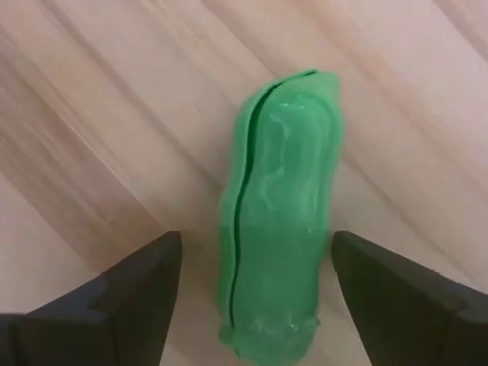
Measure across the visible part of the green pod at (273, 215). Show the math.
True size ≈ 3.1 cm
Edge pixels: (220, 209), (329, 223)
Size in the image = sqrt((329 - 220)^2 + (223 - 209)^2) = 110 px
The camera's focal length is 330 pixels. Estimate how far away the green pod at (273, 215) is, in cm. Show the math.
Depth = focal length * true size / size in the image = 330 * 3.1 / 110 = 9.3 cm
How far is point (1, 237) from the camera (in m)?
0.113
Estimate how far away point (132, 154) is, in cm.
11.2
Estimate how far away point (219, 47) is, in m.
0.110
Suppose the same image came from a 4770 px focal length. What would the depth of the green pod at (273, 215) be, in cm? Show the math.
Depth = focal length * true size / size in the image = 4770 * 3.1 / 110 = 134.4 cm
